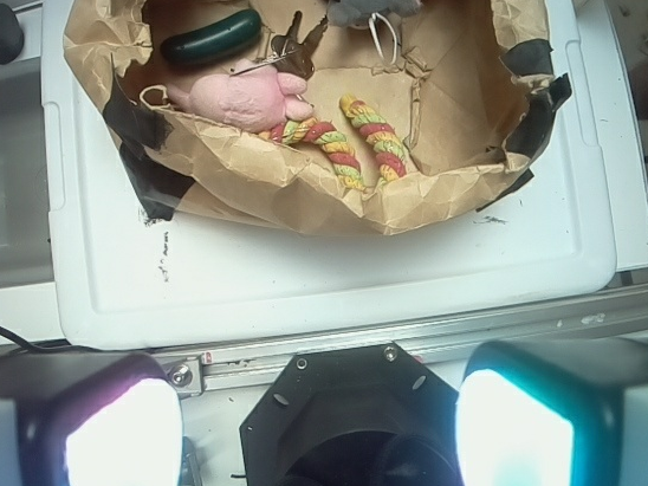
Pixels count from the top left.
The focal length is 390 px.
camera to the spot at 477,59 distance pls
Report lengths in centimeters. 28.9 centimeters
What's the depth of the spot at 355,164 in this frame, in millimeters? 276 millimeters
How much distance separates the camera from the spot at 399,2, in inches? 10.1 inches
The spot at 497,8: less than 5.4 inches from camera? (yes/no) no
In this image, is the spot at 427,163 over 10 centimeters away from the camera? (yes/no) yes
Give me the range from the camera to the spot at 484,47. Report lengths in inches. 11.0 inches
